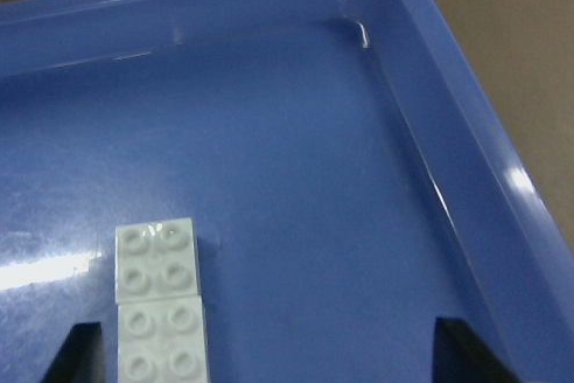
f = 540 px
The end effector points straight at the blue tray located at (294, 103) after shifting 2.3 cm to the right and 6.2 cm up.
